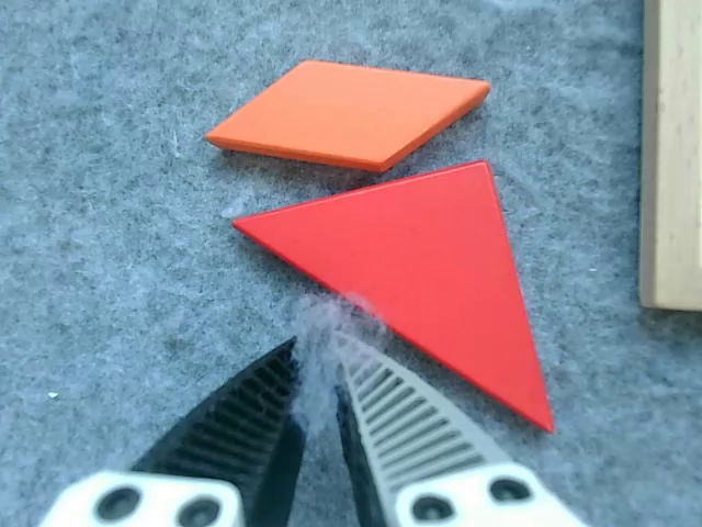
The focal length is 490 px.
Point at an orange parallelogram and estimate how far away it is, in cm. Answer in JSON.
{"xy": [346, 115], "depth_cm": 12.6}
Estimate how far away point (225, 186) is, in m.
0.138
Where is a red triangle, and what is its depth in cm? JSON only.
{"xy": [416, 257], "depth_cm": 12.1}
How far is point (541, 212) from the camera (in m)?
0.127
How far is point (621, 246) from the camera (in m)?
0.123
